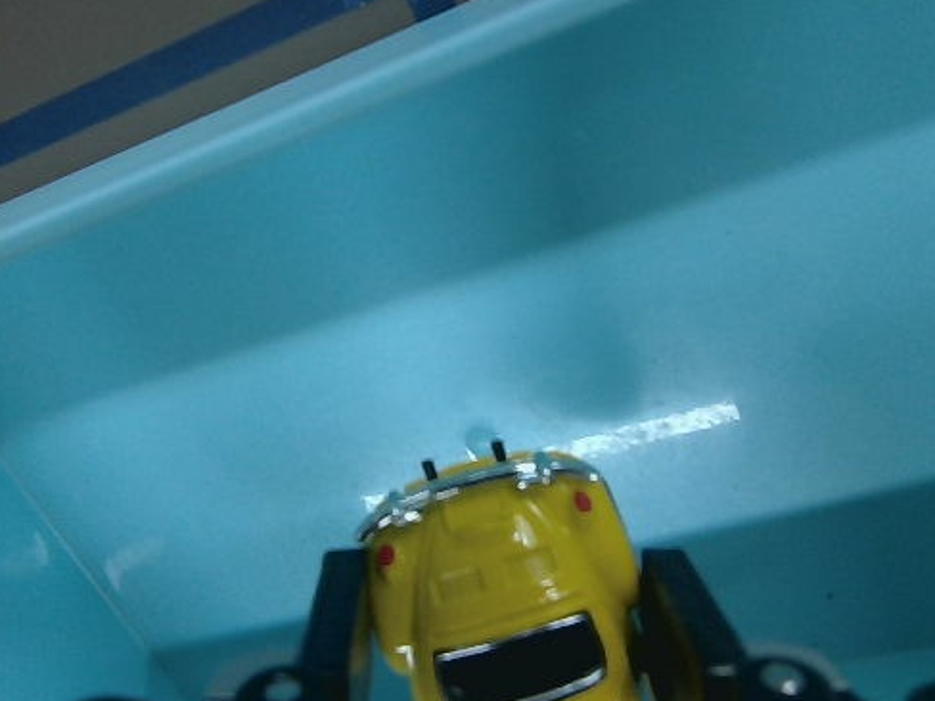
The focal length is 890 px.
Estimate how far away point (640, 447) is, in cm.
24.5
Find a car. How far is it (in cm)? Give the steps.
Position in the image: (504, 573)
Endpoints: (370, 605), (638, 583)
Span in the image = sqrt((638 - 370)**2 + (605 - 583)**2) = 269 px
Real span ~ 4.3 cm
Depth = focal length * real span / span in the image = 890 * 4.3 / 269 = 14.2 cm
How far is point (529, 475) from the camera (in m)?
0.14
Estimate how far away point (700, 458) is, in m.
0.24
